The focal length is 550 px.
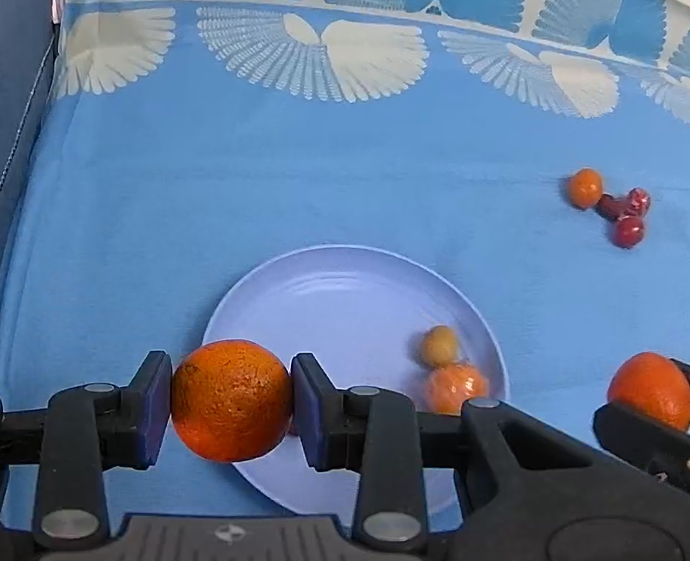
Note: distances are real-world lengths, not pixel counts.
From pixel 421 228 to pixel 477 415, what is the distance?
37.2cm

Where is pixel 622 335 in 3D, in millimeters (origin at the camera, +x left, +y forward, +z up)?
(-243, 430, -51)

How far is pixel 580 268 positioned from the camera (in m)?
0.468

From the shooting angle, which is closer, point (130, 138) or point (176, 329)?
point (176, 329)

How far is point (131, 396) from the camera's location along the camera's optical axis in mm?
102

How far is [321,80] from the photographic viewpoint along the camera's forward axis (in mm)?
561

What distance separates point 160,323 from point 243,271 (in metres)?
0.075

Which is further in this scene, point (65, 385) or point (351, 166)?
point (351, 166)

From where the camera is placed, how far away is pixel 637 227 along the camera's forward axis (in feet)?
1.585

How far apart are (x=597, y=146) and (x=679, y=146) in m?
0.168

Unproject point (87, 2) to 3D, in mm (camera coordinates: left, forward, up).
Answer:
(278, 505, 312)

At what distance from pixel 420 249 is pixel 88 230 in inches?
10.47

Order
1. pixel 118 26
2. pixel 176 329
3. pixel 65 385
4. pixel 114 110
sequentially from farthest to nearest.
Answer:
1. pixel 118 26
2. pixel 114 110
3. pixel 176 329
4. pixel 65 385

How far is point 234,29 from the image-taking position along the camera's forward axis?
575 mm

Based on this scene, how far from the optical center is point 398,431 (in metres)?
0.092

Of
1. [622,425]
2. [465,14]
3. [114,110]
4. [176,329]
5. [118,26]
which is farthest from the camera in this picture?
[465,14]

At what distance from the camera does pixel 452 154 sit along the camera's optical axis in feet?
1.736

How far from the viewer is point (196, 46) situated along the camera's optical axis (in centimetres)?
55.8

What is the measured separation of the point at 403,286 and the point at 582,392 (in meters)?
0.166

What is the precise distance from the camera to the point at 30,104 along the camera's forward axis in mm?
422

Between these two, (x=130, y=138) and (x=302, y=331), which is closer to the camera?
(x=302, y=331)

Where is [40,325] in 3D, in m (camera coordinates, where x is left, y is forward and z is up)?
(0.201, 0.323, -0.034)

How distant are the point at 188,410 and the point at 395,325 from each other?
26.4 centimetres
